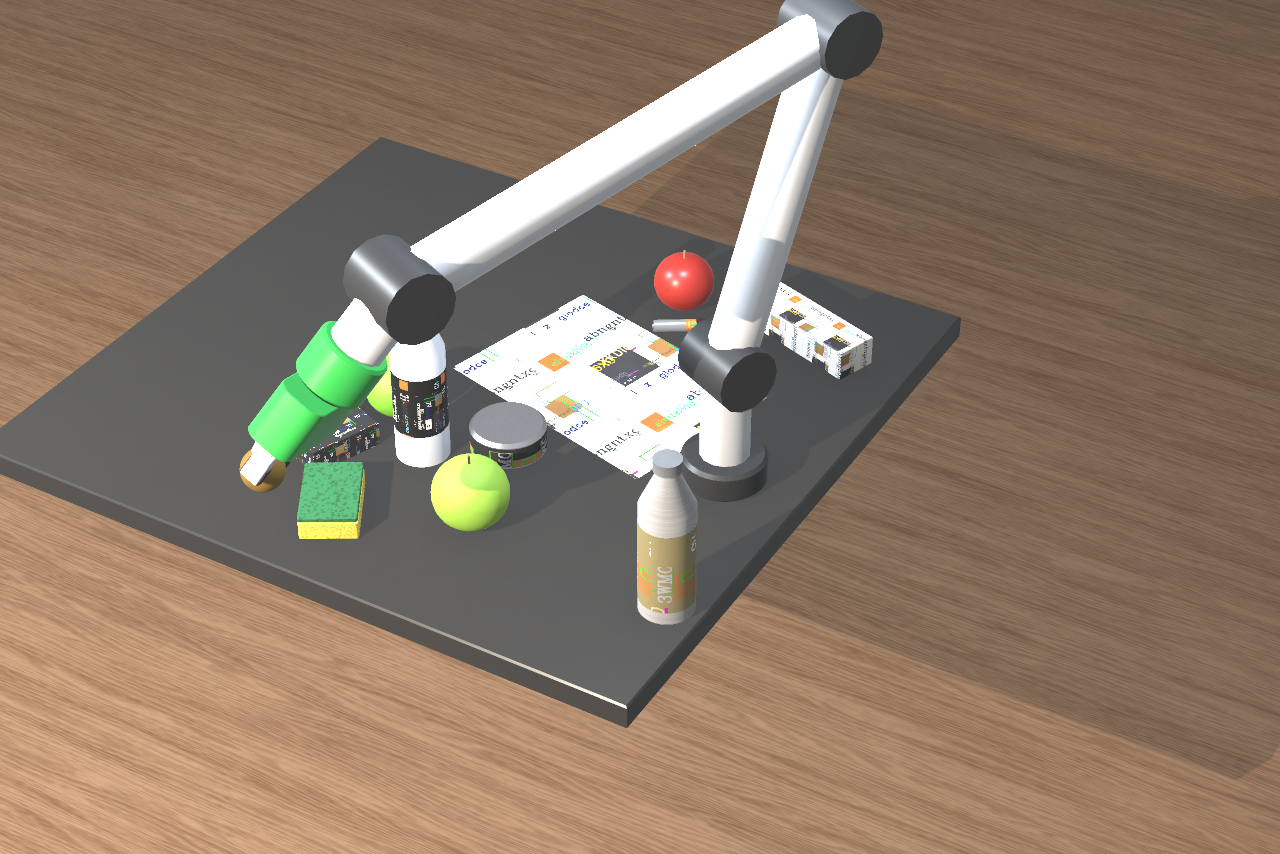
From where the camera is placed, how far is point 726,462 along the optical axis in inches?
107.61

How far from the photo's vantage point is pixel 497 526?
2712mm

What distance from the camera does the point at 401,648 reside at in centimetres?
357.5

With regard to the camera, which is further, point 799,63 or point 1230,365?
point 1230,365

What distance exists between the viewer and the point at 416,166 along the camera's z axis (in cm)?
330.0

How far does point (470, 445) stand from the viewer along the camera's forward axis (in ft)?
9.204

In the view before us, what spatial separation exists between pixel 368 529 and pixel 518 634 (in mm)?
235

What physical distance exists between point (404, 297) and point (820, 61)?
0.512 metres

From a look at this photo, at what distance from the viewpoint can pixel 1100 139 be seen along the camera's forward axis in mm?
4689

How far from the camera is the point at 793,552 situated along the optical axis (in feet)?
12.278

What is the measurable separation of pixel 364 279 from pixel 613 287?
820mm

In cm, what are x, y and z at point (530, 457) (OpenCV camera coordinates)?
(-11.9, 3.3, 278.6)

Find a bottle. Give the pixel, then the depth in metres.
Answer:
(667, 543), 2.522 metres

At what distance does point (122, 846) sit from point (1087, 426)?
1.625 metres

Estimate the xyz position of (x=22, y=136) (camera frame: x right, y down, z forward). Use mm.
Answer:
(-1132, -532, 4698)

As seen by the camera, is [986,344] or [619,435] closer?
[619,435]

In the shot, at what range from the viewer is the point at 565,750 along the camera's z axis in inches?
134.33

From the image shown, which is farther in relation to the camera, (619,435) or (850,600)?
(850,600)
